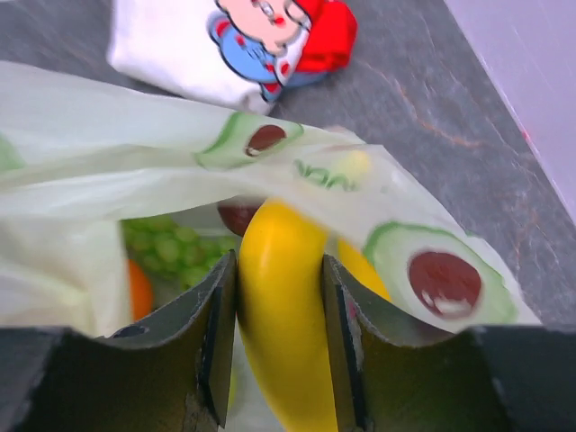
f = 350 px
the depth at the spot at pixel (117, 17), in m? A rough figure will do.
0.36 m
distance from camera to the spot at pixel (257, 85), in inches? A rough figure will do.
14 in
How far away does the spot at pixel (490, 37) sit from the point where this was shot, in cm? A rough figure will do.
42 cm
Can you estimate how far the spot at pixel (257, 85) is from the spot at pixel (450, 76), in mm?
245 mm
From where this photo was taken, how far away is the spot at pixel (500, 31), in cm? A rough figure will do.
40 cm
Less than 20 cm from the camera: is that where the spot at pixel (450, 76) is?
nope
